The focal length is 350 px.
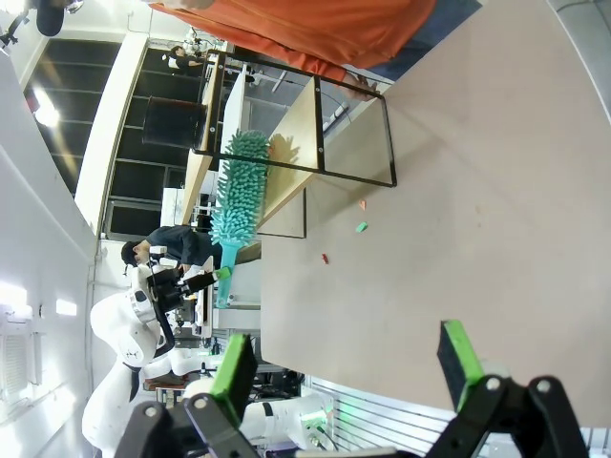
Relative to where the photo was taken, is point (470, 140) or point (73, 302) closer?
point (470, 140)

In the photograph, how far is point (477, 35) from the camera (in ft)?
1.405

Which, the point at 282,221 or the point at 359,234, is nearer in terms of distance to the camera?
the point at 359,234

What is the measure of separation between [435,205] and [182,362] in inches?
86.49

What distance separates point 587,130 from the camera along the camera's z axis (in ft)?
0.921

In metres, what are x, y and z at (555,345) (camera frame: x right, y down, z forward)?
(0.283, 0.126, 0.304)

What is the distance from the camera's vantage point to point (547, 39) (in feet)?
1.035

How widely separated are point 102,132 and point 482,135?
576.9 cm

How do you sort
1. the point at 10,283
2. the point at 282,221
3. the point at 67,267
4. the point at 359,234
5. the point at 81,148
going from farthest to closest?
the point at 81,148
the point at 67,267
the point at 10,283
the point at 282,221
the point at 359,234

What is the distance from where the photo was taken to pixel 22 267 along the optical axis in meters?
2.298

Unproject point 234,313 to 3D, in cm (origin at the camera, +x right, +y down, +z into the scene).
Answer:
(-67.4, 72.9, 311.9)

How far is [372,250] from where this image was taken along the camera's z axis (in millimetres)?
667

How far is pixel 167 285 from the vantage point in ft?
2.317

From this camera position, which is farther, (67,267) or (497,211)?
(67,267)

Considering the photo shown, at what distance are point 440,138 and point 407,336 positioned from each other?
1.084ft

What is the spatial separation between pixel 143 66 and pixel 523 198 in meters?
6.321

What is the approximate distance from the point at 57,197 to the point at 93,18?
3.588 metres

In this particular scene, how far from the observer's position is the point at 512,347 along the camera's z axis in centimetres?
36.0

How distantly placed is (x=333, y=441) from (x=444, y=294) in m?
0.731

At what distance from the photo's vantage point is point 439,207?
19.96 inches

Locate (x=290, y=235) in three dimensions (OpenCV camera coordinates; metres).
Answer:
(-0.048, -0.001, 1.060)

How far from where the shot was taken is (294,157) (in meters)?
0.630

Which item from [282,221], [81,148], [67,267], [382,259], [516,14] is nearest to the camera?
[516,14]
